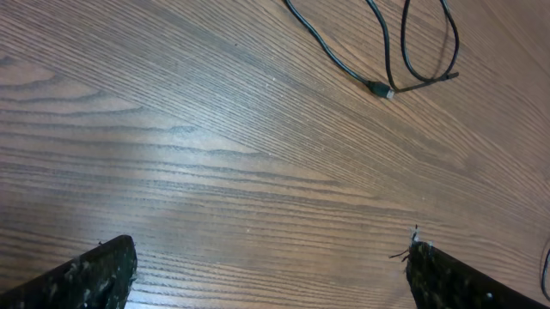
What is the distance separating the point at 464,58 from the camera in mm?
449

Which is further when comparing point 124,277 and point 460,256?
point 460,256

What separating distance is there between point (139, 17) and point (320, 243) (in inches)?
11.68

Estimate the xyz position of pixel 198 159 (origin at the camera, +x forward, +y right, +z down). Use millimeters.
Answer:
(267, -74, 4)

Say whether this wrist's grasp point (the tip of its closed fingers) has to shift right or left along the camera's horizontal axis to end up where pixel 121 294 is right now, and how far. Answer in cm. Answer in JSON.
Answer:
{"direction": "left", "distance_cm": 4.7}

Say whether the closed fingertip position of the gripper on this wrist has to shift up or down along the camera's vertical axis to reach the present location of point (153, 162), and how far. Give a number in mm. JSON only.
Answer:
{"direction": "up", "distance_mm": 27}

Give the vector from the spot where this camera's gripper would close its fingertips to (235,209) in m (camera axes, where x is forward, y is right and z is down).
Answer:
(0.188, -0.041, 0.021)

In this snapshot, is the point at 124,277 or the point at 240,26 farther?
the point at 240,26

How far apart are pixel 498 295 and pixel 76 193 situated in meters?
0.267

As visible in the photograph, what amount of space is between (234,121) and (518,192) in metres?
0.572

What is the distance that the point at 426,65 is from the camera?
40.8 centimetres

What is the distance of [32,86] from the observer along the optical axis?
21.2cm

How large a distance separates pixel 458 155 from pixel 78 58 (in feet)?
1.672

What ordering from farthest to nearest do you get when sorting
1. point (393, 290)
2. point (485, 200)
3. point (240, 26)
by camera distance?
point (485, 200)
point (393, 290)
point (240, 26)

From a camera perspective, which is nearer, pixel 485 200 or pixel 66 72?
pixel 66 72

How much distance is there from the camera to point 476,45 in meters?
0.462

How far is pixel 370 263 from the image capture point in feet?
1.200

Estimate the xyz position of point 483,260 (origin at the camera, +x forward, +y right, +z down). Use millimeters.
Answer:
(480, 360, 183)

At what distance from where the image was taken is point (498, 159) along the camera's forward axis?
1.626 ft

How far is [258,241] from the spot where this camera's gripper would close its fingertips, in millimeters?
209

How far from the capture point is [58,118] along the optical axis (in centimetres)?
21.9

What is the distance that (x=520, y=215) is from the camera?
530 mm

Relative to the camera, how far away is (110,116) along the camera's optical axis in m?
0.235

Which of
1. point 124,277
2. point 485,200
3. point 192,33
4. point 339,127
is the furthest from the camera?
point 485,200

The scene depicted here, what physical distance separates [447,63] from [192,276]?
18.20 inches

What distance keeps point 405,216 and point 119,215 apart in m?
0.354

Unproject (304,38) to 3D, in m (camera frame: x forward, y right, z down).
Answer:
(0.316, 0.033, -0.133)
